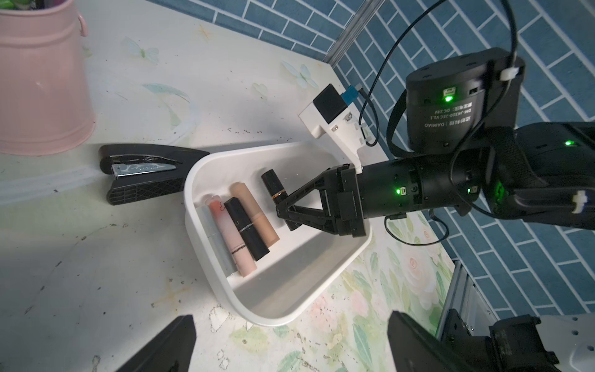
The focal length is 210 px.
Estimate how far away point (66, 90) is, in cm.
15.6
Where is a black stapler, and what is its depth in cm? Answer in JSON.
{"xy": [145, 174], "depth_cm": 19.9}
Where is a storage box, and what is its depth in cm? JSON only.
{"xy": [206, 161], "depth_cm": 19.4}
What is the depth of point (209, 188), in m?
0.233
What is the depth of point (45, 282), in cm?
15.4
